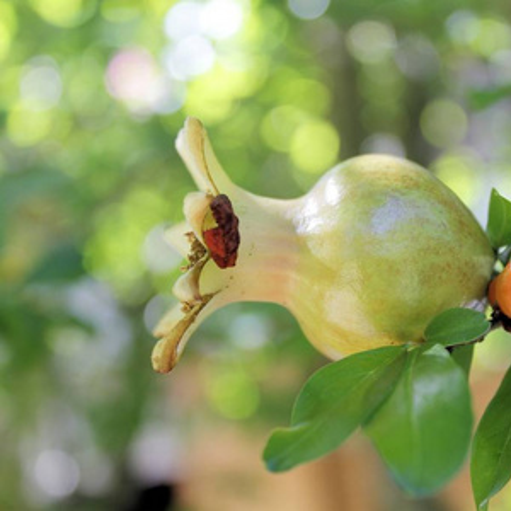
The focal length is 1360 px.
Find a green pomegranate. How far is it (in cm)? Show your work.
Location: (326, 252)
Opposite edges: (176, 242), (493, 256)
Size in pixels = sqrt((493 - 176)^2 + (256 - 242)^2) = 317 px
True size: about 5.4 cm
Distance = focal length * true size / size in pixels = 1360 * 5.4 / 317 = 23.2 cm
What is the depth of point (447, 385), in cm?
19.7
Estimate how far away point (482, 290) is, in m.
0.237
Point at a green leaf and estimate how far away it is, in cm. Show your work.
Location: (424, 423)
Opposite edges: (413, 493), (438, 346)
Size in pixels = sqrt((438 - 413)^2 + (493 - 346)^2) = 149 px
True size: about 2.1 cm
Distance = focal length * true size / size in pixels = 1360 * 2.1 / 149 = 19.2 cm
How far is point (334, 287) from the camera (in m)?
0.229
